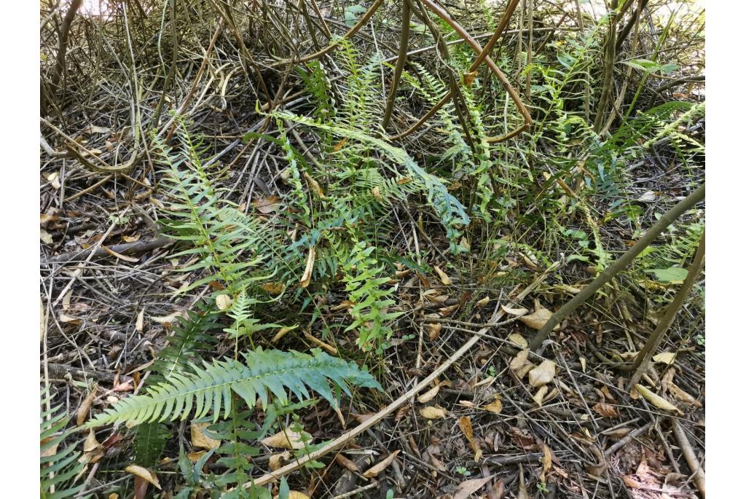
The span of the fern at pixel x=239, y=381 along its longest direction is 424 millimetres.
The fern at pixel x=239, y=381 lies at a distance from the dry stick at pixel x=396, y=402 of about 368 millimetres.
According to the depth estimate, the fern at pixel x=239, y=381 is 807 millimetres from the camera.
